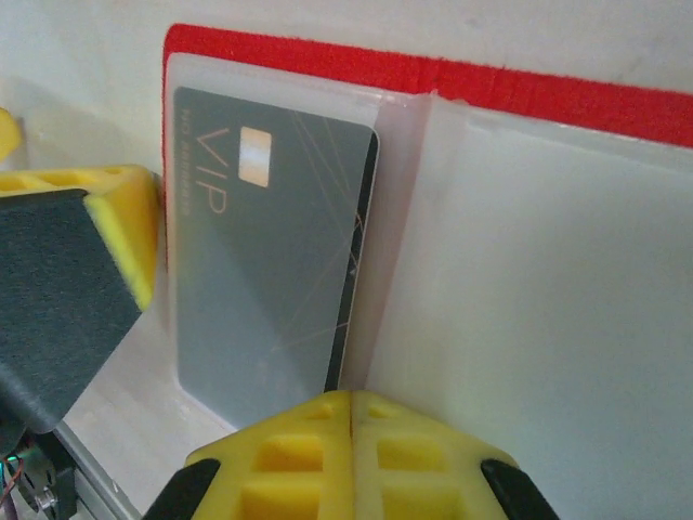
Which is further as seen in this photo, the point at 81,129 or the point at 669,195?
the point at 81,129

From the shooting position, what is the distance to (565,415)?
0.07 meters

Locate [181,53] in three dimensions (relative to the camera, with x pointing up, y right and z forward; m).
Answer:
(0.052, -0.041, 0.107)

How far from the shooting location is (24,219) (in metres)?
0.08

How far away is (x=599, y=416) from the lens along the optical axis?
7.0 cm

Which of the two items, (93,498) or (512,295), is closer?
(512,295)

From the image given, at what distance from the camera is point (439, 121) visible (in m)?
0.07

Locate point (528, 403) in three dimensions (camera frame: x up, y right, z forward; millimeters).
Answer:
(-26, 33, 76)

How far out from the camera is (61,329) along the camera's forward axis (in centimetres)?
9.5

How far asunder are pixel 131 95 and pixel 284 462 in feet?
0.37

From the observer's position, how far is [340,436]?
0.07 m

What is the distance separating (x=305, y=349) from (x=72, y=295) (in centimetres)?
5.4

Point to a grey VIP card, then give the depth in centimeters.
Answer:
[265,260], 9.9 centimeters

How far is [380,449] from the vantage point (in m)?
0.07

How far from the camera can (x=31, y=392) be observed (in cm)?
9.3

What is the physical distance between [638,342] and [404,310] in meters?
0.04

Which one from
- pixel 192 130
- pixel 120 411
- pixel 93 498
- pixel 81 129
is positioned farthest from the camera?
pixel 93 498

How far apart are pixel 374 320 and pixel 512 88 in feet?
0.16
